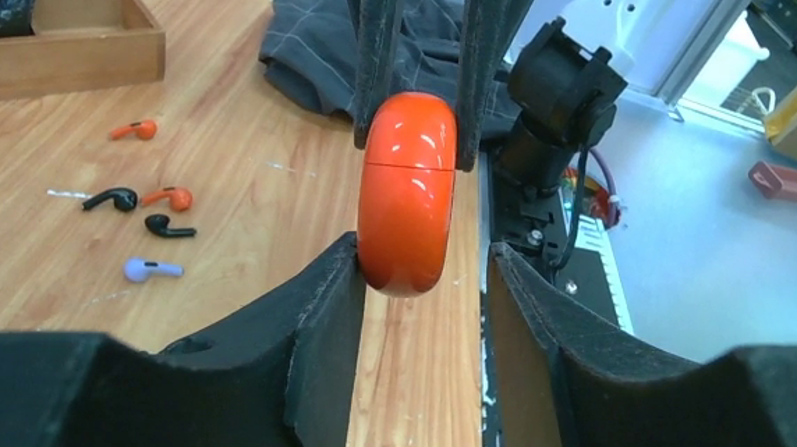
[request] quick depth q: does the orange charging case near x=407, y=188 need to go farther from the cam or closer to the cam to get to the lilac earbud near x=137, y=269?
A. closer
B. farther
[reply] B
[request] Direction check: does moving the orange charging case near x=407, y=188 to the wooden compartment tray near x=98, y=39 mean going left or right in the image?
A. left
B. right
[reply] A
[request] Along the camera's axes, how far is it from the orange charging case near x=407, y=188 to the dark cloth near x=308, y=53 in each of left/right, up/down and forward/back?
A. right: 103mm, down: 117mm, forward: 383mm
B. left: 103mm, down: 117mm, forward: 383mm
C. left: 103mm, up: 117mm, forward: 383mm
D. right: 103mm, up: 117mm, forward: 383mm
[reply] C
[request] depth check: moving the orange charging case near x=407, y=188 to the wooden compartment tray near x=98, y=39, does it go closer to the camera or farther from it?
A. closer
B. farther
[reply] B
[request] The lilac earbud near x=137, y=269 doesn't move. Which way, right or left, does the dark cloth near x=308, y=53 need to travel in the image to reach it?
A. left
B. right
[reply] A
